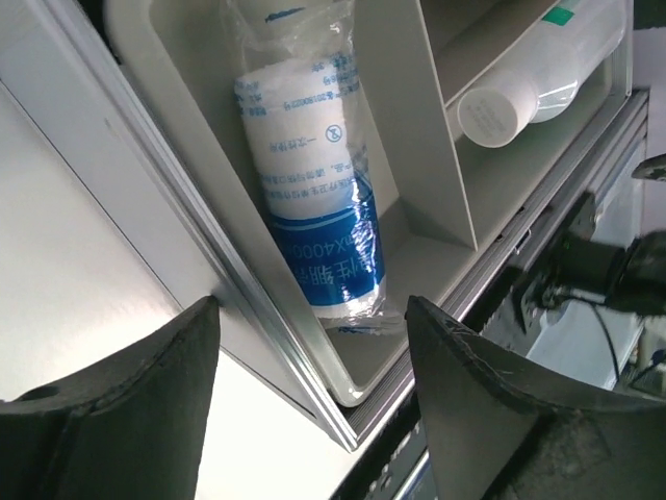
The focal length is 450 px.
Could you check which is nearer to the camera, the spot at pixel (18, 291) or the spot at pixel (312, 132)? Answer in a sentence.
Pretty sure it's the spot at pixel (312, 132).
Is it the spot at pixel (121, 108) or the spot at pixel (616, 171) that's farther from the camera? Answer in a sentence.
The spot at pixel (616, 171) is further.
What's the range from the camera to the spot at pixel (21, 203)? (Unit: inches) Round it. Tell me briefly.
7 inches.
Which is closer to the camera if you compare the spot at pixel (435, 242) and the spot at pixel (176, 181)? Answer in a sentence.
The spot at pixel (176, 181) is nearer.
